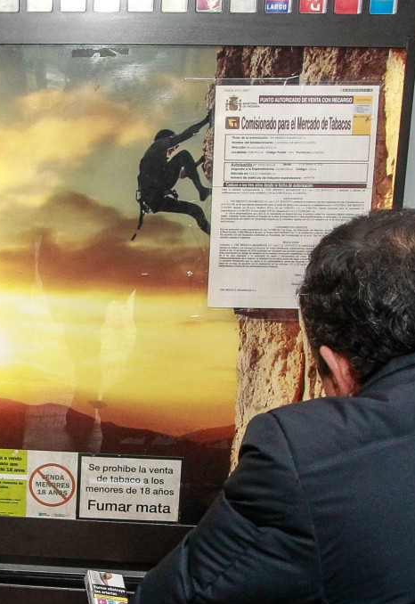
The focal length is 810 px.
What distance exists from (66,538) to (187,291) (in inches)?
20.5

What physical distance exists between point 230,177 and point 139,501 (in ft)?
2.00

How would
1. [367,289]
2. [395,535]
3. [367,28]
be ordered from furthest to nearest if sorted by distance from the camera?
[367,28] → [367,289] → [395,535]

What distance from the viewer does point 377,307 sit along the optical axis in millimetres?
917

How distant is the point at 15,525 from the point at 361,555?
916 mm

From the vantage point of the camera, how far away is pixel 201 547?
0.91 m

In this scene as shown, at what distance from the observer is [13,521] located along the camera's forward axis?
4.90ft

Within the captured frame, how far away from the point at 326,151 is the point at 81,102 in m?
0.42

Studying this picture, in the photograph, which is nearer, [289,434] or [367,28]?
[289,434]

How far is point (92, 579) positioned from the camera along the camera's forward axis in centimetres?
139

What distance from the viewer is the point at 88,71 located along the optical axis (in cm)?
138

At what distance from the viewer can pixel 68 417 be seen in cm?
146

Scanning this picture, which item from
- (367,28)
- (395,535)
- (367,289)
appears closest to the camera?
(395,535)

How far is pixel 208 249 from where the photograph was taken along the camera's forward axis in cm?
141

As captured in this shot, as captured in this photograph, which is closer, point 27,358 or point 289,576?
point 289,576

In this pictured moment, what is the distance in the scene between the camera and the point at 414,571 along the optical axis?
73 centimetres

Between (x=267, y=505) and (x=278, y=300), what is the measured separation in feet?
2.11

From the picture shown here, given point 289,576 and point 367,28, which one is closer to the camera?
point 289,576

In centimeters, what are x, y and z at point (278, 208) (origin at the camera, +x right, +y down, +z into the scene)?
(12, -16, 139)

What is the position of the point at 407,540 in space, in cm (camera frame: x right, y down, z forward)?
(19, 22, 73)

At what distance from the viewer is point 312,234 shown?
1392mm

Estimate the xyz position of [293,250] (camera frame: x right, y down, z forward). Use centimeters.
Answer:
(15, -9, 140)

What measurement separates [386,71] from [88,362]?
708mm
